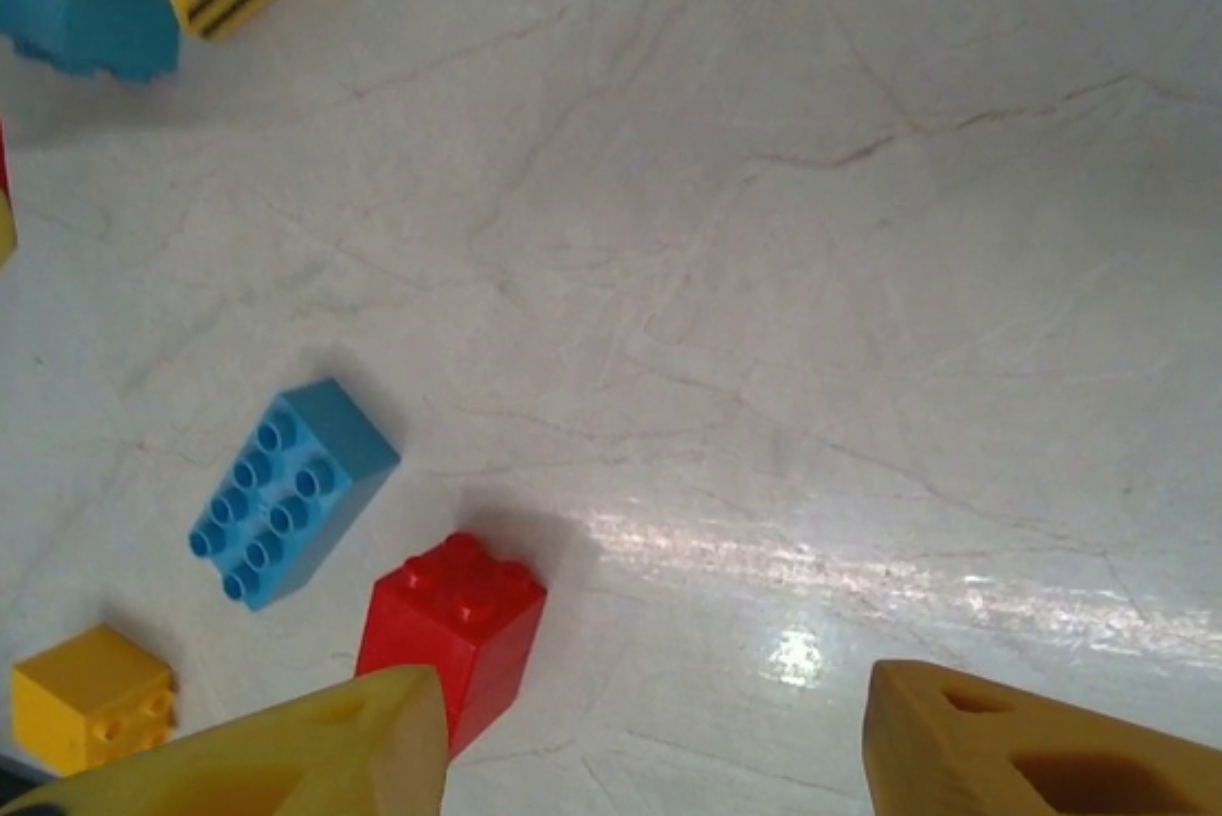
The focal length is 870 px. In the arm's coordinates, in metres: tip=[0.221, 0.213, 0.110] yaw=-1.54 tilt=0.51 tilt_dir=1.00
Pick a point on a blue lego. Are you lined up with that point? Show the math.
Blue lego: pixel (313, 460)
Going straight down, the gripper lands at: (848, 472)
Gap right in the picture ≈ -0.132 m
Gap up in the picture ≈ -0.006 m
Picture right, in the arm's axes = (cos(yaw), sin(yaw)) = (cos(-1.54), sin(-1.54)) = (0.031, -1.000)
Picture up, in the arm's axes = (-sin(yaw), cos(yaw)) = (1.000, 0.031)
Move = gap right * picture right + gap up * picture up = -0.132 * (0.031, -1.000) + (-0.006) * (1.000, 0.031) = (-0.010, 0.132) m
Goal = tip + move = (0.221, 0.213) + (-0.010, 0.132) = (0.211, 0.345) m
Length of the move = sqrt((-0.010)^2 + 0.132^2) = 0.132 m
Lined up (within 0.02 m)? 0.132 >= 0.02, so no
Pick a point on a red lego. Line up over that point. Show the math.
Red lego: pixel (456, 612)
Going straight down, the gripper lands at: (848, 472)
Gap right in the picture ≈ -0.084 m
Gap up in the picture ≈ -0.036 m
Picture right, in the arm's axes = (cos(yaw), sin(yaw)) = (cos(-1.54), sin(-1.54)) = (0.031, -1.000)
Picture up, in the arm's axes = (-sin(yaw), cos(yaw)) = (1.000, 0.031)
Move = gap right * picture right + gap up * picture up = -0.084 * (0.031, -1.000) + (-0.036) * (1.000, 0.031) = (-0.039, 0.083) m
Goal = tip + move = (0.221, 0.213) + (-0.039, 0.083) = (0.182, 0.296) m
Length of the move = sqrt((-0.039)^2 + 0.083^2) = 0.092 m
Lined up to begin with (within 0.02 m)? 0.092 >= 0.02, so no
